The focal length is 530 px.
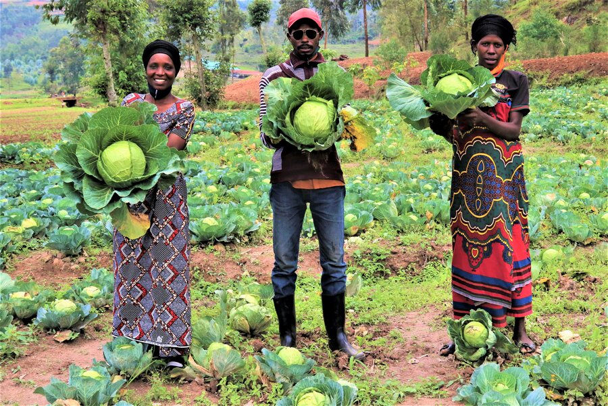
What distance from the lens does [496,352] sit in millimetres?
3111

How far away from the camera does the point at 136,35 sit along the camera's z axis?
21.7 m

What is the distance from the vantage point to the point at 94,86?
72.9 ft

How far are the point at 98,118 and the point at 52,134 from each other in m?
14.7

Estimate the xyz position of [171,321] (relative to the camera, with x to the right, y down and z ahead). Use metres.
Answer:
(-0.75, 0.67, 3.01)

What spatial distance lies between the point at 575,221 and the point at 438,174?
3.04 meters

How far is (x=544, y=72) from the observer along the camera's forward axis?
868 inches

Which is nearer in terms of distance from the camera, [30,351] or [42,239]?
[30,351]

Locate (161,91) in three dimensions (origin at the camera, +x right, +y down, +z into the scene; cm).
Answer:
(-81, -63, 302)

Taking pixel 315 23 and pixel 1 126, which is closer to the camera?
pixel 315 23

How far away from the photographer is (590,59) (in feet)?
70.3

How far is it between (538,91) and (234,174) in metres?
15.1

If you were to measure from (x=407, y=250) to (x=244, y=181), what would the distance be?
345cm

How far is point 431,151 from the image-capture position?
10672mm

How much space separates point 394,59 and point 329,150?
26.3m

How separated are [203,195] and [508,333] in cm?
461

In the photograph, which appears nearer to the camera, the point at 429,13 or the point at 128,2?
the point at 128,2

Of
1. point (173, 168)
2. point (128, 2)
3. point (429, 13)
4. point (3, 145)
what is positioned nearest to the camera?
point (173, 168)

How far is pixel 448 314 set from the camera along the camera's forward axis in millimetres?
3996

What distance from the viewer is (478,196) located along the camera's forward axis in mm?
3008

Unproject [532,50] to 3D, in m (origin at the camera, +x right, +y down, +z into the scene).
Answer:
(12.39, -8.25, 28.88)

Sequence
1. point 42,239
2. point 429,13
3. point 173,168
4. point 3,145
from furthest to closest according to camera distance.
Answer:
1. point 429,13
2. point 3,145
3. point 42,239
4. point 173,168

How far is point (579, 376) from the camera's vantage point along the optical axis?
8.67 ft
